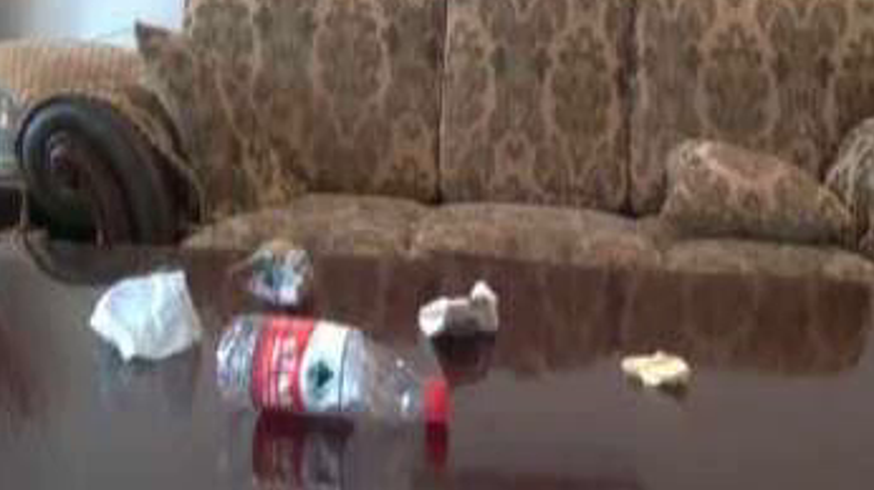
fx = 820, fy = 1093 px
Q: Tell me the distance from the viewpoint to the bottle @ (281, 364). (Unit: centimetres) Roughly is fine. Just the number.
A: 76
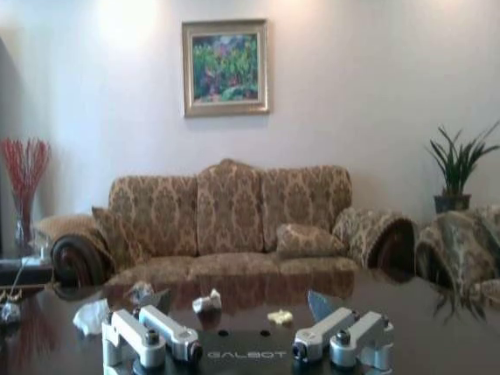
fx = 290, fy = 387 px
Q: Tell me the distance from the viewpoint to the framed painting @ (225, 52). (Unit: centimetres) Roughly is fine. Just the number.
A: 261
